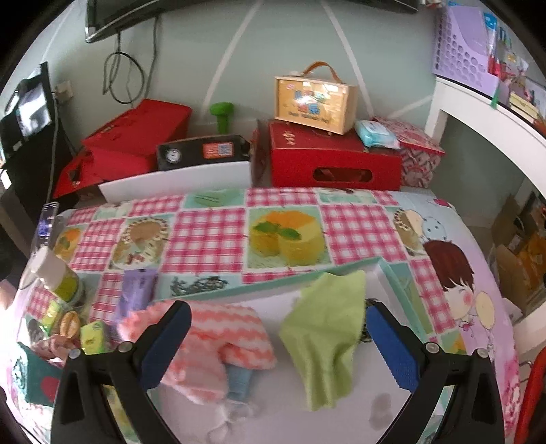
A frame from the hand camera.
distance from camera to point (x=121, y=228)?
Depth: 31.9 cm.
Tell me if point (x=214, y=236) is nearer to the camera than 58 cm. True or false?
True
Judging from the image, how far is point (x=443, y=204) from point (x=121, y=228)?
The distance is about 68.5 cm.
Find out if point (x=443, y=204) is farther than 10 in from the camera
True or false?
True
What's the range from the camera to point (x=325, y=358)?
16.0 cm from the camera.
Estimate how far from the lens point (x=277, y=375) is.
Estimated at 18.3 cm.
